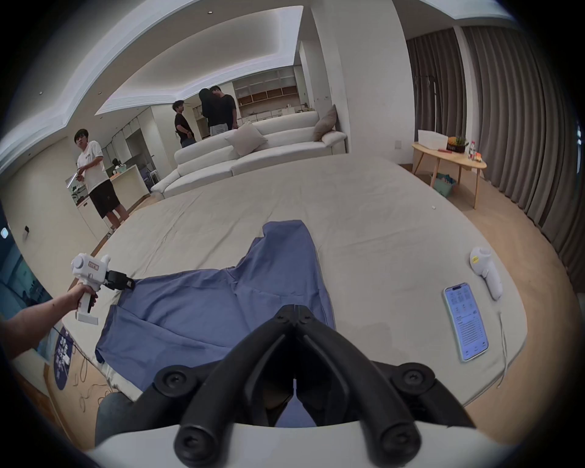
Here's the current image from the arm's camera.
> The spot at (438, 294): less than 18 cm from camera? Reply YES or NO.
NO.
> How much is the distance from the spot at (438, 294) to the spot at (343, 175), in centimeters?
58.9 cm.
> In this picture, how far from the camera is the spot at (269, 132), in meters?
2.120 m.
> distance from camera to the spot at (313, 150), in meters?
1.732 m.
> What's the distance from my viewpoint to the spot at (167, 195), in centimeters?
201.4 cm.
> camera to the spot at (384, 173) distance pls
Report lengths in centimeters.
64.8 cm.
